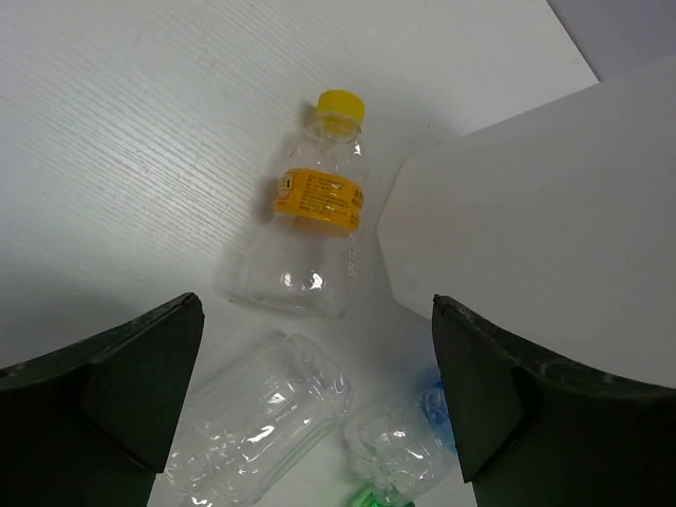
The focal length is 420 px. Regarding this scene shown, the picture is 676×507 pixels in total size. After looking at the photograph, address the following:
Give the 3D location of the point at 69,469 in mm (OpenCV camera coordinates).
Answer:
(-48, 39, 75)

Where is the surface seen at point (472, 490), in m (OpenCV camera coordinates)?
(0.037, 0.061, 0.107)

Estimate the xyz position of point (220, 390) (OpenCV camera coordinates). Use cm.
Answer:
(-7.2, 8.8, 27.3)

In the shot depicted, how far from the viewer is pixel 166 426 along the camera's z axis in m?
0.117

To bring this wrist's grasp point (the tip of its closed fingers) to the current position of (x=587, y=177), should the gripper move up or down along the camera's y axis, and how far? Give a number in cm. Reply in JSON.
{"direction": "up", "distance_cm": 5.1}

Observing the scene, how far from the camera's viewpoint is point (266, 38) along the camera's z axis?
27.2cm

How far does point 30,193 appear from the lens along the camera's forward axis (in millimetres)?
215

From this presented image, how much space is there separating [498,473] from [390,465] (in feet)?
0.818

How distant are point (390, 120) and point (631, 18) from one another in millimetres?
275

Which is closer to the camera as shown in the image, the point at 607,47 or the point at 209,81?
the point at 209,81

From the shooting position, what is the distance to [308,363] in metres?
0.304

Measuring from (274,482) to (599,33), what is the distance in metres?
0.515

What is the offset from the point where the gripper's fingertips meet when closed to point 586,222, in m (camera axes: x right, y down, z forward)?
(0.113, -0.031, 0.023)

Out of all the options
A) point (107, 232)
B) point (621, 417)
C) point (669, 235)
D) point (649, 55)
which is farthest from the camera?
point (649, 55)

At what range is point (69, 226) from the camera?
8.86 inches

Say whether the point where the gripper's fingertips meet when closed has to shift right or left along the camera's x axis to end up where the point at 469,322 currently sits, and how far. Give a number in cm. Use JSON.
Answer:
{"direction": "right", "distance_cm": 4.3}

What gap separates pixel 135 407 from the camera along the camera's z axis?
0.099 m

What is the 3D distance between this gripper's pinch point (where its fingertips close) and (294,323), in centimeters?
15.2

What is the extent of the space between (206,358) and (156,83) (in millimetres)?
171

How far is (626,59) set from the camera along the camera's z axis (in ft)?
1.402

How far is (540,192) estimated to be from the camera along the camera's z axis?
194 millimetres

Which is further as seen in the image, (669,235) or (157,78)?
(157,78)

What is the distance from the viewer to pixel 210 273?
10.43 inches

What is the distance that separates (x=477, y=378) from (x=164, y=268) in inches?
8.01

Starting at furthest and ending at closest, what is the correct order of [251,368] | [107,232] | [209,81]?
[251,368] → [209,81] → [107,232]

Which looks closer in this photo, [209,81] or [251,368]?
[209,81]

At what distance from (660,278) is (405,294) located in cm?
18.0
